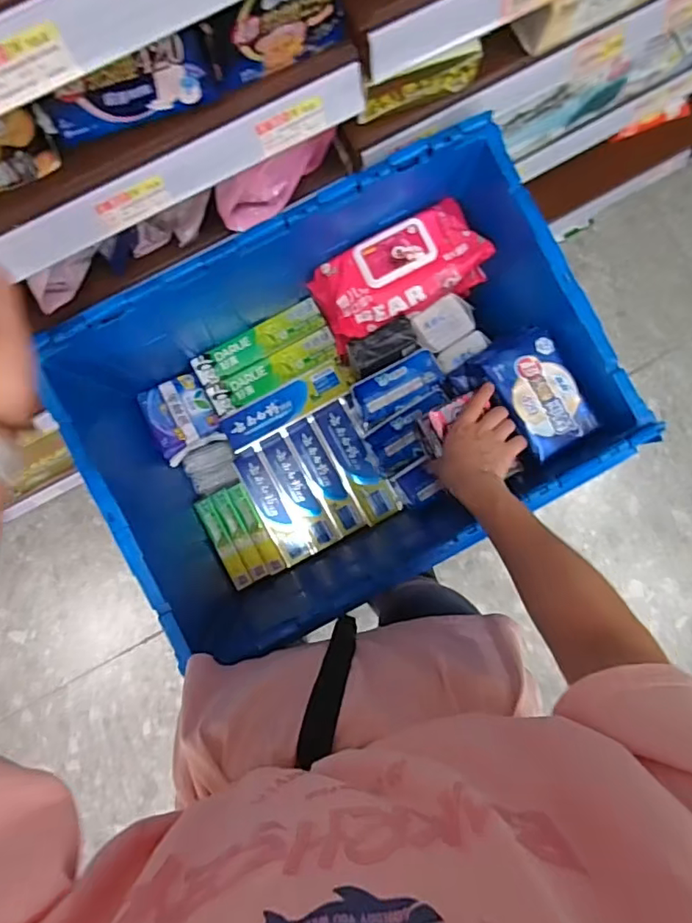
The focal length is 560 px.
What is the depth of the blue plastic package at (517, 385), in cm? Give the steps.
Edges: (488, 346), (556, 455)
Actual size ≈ 15.7 cm
Apparent size = √((556 - 488)² + (455 - 346)²) = 128 px
Distance = focal length × actual size / apparent size = 560 × 15.7 / 128 = 68.7 cm
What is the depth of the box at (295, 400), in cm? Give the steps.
Edges: (226, 436), (347, 373)
Actual size ≈ 20.3 cm
Apparent size = √((347 - 226)² + (436 - 373)²) = 136 px
Distance = focal length × actual size / apparent size = 560 × 20.3 / 136 = 83.6 cm
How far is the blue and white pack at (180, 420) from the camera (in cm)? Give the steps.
Edges: (141, 393), (177, 465)
Actual size ≈ 12.0 cm
Apparent size = √((177 - 141)² + (465 - 393)²) = 80 px
Distance = focal length × actual size / apparent size = 560 × 12.0 / 80 = 84.0 cm
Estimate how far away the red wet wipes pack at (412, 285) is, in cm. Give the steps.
Edges: (328, 325), (491, 242)
Actual size ≈ 24.3 cm
Apparent size = √((491 - 328)² + (325 - 242)²) = 183 px
Distance = focal length × actual size / apparent size = 560 × 24.3 / 183 = 74.4 cm
